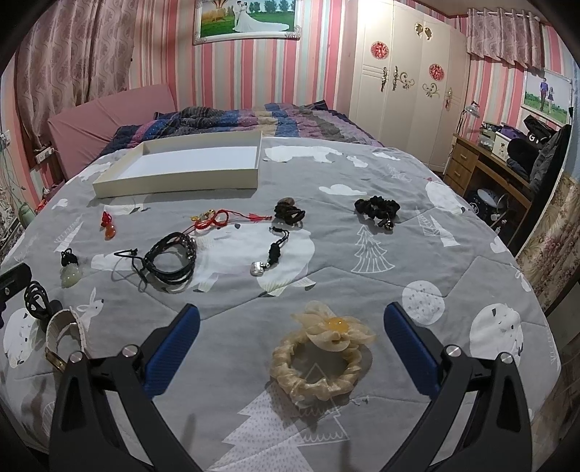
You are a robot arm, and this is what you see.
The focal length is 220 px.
The distance between the lens and the surface at (212, 342) is 15.9 centimetres.
The range offset of the surface at (352, 105) beyond the surface at (442, 206) is 167.3 centimetres.
The depth of the surface at (150, 113) is 184.3 centimetres.
Of the two, the surface at (154, 220) and the surface at (350, 139), the one nearest the camera is the surface at (154, 220).
